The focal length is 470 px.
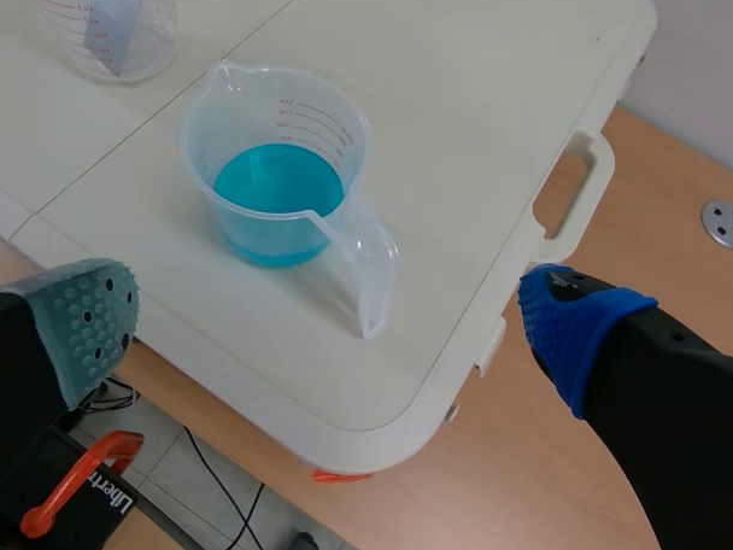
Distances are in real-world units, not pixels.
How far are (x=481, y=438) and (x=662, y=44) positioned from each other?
0.58m

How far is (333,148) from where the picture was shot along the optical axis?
27.5cm

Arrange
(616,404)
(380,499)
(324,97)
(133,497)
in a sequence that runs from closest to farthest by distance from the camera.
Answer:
1. (616,404)
2. (324,97)
3. (133,497)
4. (380,499)

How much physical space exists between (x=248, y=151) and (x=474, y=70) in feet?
0.68

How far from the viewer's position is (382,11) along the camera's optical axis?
390 millimetres

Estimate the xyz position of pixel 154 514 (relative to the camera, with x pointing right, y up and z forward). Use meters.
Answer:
(-0.192, -0.217, 0.427)

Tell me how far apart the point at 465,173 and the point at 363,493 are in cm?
32.7

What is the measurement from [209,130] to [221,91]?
22 mm

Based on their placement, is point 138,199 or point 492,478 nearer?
point 138,199

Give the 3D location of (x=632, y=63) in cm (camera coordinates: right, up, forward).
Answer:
(24.0, 19.1, 41.5)

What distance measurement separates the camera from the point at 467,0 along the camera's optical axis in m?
0.41

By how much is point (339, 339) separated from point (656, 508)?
0.22 metres

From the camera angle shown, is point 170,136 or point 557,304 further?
point 170,136

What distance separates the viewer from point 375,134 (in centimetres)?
34.5

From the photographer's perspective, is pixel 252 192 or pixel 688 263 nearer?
pixel 252 192

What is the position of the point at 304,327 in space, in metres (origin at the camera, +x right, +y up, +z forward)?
(-0.038, -0.032, 0.287)

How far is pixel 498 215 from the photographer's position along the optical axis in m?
0.34

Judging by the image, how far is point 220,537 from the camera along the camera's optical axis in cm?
105.2

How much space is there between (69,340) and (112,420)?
3.893 ft

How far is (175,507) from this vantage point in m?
1.07

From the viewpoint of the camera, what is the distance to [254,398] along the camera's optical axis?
10.56 inches

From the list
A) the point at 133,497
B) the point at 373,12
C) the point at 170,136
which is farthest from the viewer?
the point at 133,497

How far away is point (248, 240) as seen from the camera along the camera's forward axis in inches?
10.39
